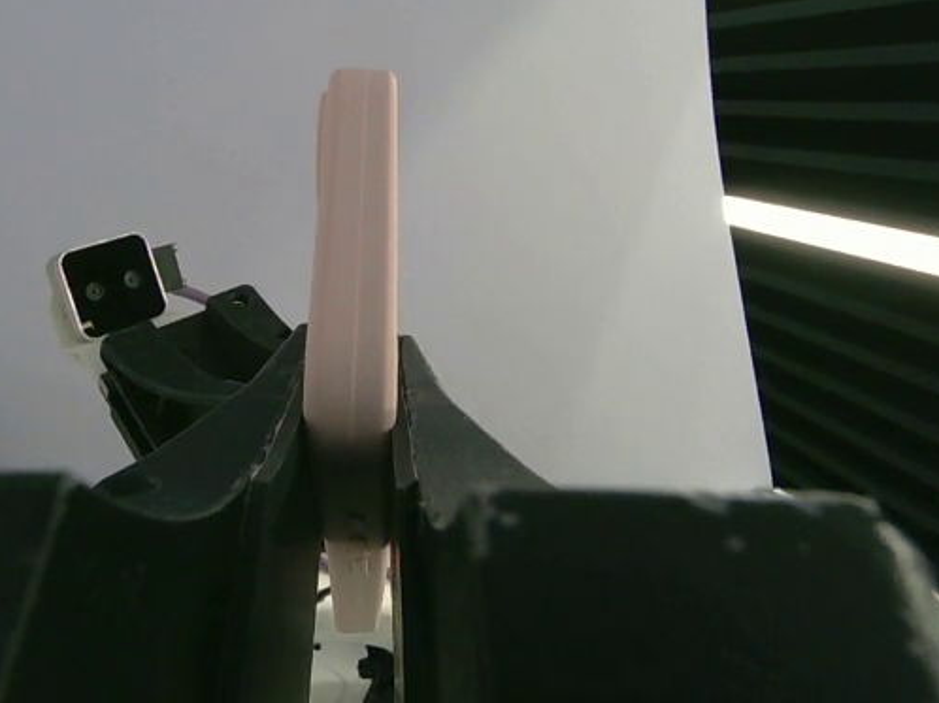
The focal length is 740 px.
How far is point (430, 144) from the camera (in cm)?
82.0
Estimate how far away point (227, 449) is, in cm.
8.6
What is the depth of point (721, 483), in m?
0.99
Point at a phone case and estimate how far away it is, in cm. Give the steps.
Location: (357, 270)
Edge pixels: (306, 350), (397, 352)
Apparent size = √((397 − 306)² + (352 − 350)²) = 91 px
Real size ≈ 1.3 cm
Depth = focal length × real size ÷ apparent size = 740 × 1.3 ÷ 91 = 10.6 cm
